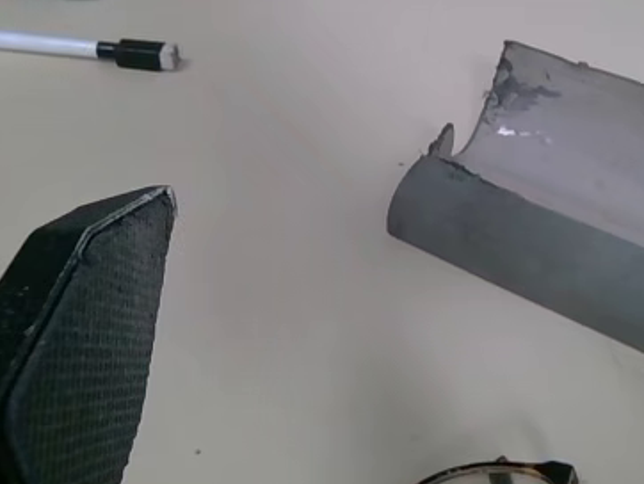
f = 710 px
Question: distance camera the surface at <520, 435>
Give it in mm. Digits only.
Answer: 211

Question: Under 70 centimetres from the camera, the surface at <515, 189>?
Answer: yes

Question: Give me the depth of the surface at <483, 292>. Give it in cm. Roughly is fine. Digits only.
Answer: 25

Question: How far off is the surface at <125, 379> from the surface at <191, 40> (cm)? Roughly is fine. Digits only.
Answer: 33

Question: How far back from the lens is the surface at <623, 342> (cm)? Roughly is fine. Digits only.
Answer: 24

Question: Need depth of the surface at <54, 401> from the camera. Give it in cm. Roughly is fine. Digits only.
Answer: 7

